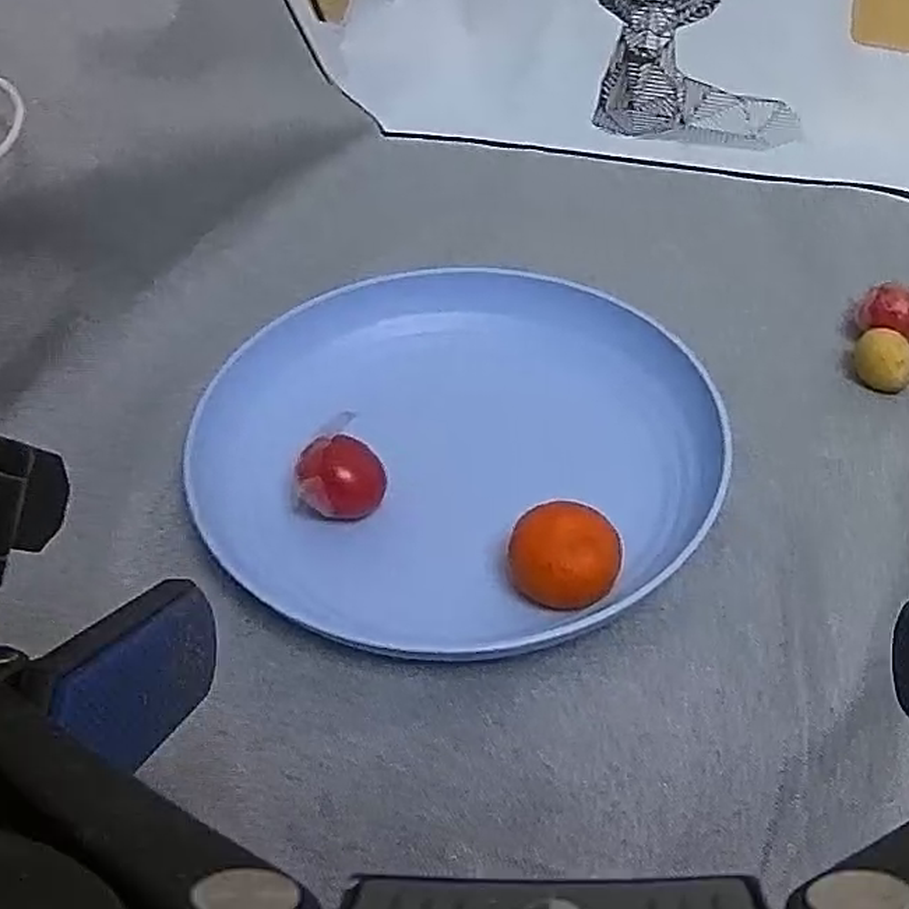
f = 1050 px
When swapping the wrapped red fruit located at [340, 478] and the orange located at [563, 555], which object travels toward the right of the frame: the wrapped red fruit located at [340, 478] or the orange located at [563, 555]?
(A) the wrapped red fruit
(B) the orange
(A) the wrapped red fruit
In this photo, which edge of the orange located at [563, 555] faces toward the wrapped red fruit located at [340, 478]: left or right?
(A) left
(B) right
(A) left
